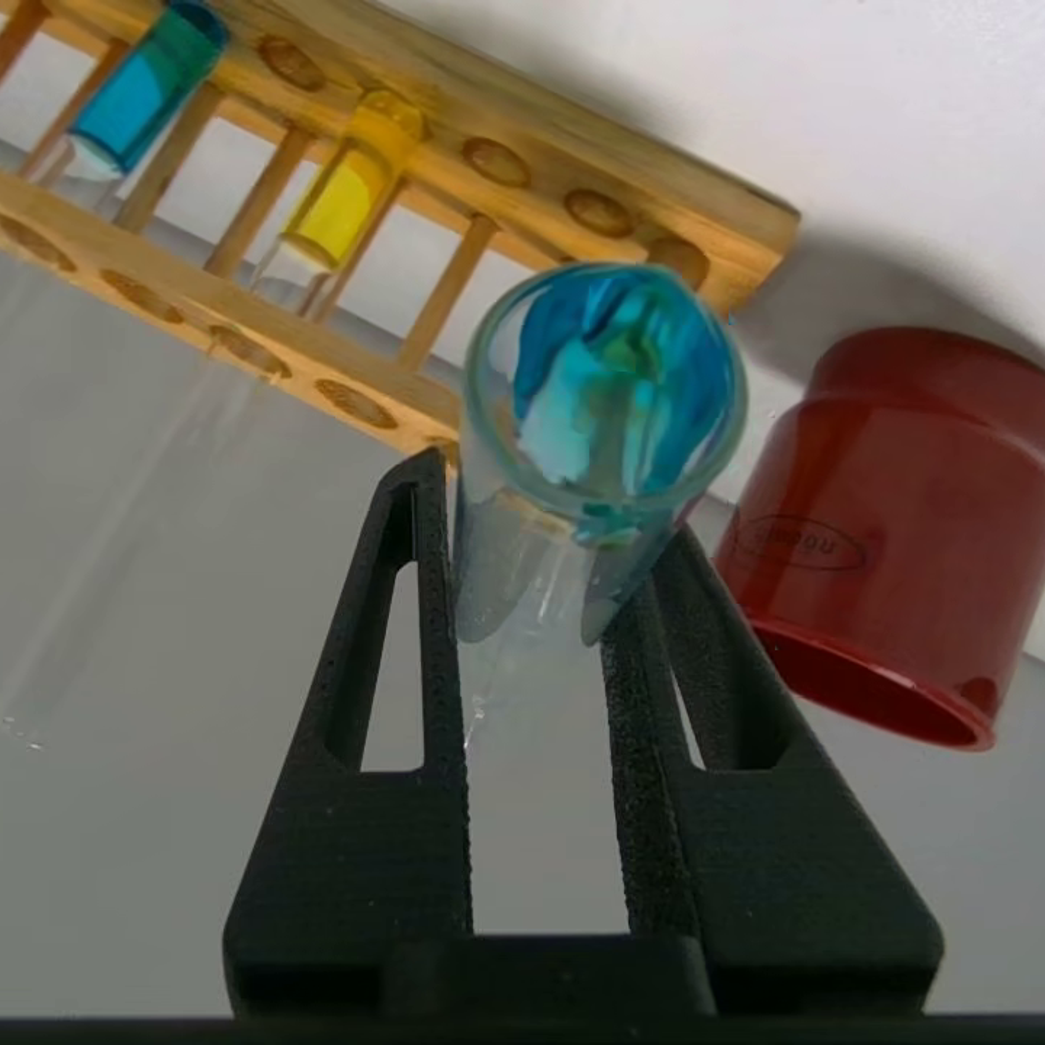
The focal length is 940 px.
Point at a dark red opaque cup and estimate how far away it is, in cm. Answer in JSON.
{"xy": [886, 556], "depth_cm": 21.9}
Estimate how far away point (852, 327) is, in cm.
25.7
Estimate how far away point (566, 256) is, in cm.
26.6
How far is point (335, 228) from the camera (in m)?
0.226
